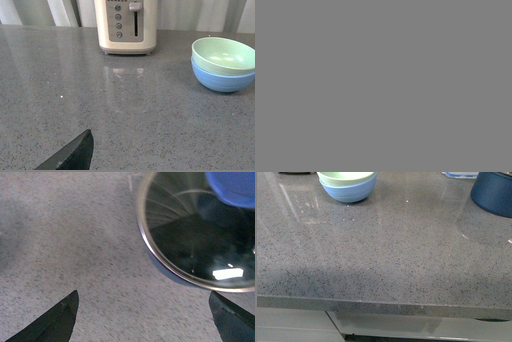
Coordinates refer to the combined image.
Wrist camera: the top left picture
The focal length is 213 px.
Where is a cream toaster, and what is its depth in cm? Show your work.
Position in the image: (126, 12)
Endpoints: (95, 12), (157, 12)
Apparent span = 157 - 95 = 62 px
Actual span: about 14.4 cm
Depth = focal length * actual span / apparent span = 213 * 14.4 / 62 = 49.5 cm
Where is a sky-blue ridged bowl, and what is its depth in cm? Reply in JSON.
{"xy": [223, 82], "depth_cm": 38.8}
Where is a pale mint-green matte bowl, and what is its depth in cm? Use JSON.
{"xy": [227, 55], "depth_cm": 48.7}
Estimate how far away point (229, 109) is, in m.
0.383
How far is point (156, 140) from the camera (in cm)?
31.3
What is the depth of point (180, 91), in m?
0.427
